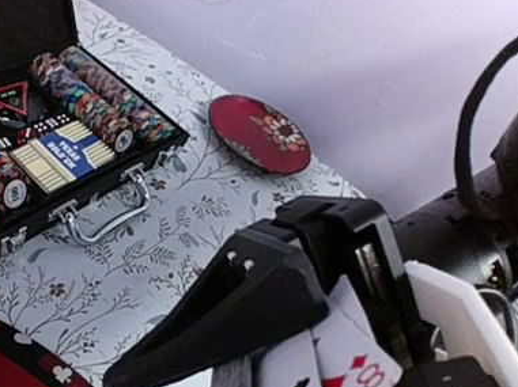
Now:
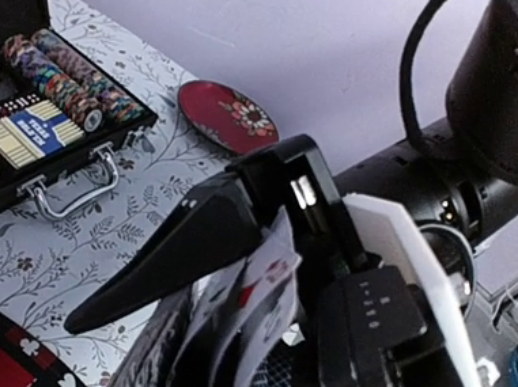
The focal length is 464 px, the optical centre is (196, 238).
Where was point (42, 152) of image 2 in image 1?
[73, 176]
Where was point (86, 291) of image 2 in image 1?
[119, 317]
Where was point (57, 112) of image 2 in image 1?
[87, 133]
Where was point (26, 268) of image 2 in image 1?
[58, 294]
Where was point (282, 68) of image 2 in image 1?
[313, 81]
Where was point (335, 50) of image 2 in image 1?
[366, 63]
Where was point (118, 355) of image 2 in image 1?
hidden
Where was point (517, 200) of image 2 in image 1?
out of view
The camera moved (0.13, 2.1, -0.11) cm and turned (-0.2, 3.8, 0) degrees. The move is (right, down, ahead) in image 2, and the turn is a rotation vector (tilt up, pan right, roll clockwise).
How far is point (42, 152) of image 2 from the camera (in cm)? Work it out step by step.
Match in image 1: (73, 176)
Lens distortion: too large to triangulate
Estimated depth ≈ 42.6 cm
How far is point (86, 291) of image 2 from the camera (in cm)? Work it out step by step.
Match in image 1: (119, 317)
Lens distortion: small
Without the rotation = (119, 317) rotated by (0.2, -3.8, 0) degrees = (87, 316)
Shift in y = 316 - 291 = 25 px
Pixels from centre = 316 - 238 = 78 px
Depth = (focal length × move down - pixels from centre × move ahead) / shift = (464 × 2.1 - 78 × (-0.11)) / 25 = (974.4 - (-8.58)) / 25 = 982.98 / 25 = 39.3 cm
